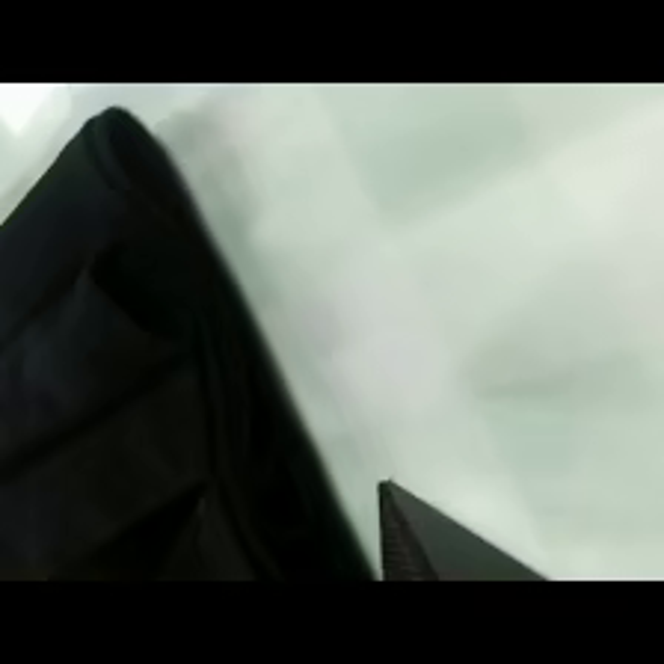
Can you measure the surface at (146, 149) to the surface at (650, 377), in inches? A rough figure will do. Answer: ~6 inches
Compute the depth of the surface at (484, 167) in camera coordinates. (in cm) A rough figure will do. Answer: ~15 centimetres
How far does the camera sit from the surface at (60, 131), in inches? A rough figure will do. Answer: ~9 inches
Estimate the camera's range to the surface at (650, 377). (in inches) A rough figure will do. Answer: ~6 inches
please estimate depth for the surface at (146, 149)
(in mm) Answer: ~213 millimetres
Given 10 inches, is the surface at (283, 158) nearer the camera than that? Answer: yes
